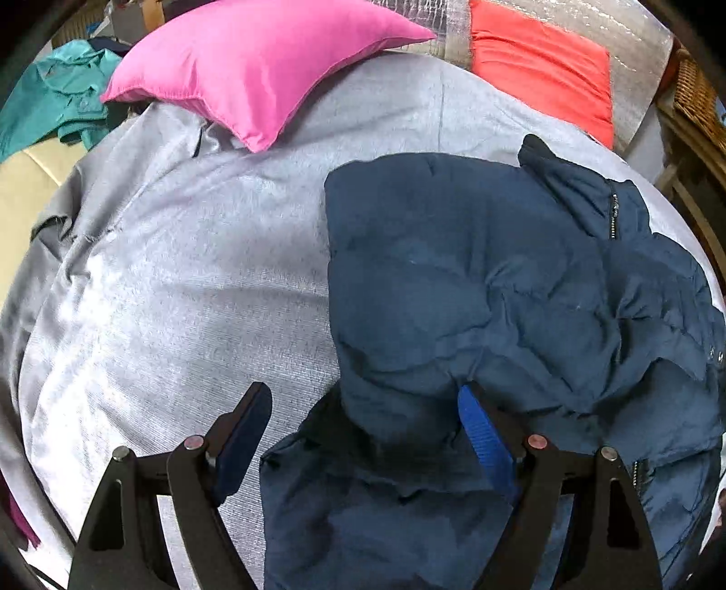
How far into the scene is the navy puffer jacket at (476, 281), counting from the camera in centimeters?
13.0 centimetres.

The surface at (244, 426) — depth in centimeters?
8.1 centimetres.

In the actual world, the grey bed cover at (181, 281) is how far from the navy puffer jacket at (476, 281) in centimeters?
20.8 centimetres.

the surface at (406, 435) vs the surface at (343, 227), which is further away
The surface at (343, 227).

